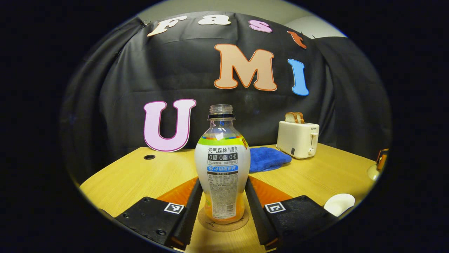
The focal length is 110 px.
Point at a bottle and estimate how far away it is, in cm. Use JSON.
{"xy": [222, 165], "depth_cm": 9.2}
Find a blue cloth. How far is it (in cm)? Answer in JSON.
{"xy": [268, 159], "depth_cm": 33.8}
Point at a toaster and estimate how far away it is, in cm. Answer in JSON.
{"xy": [298, 138], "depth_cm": 36.0}
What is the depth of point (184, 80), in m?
0.486
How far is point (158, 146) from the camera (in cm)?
47.8
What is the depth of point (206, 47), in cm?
46.5
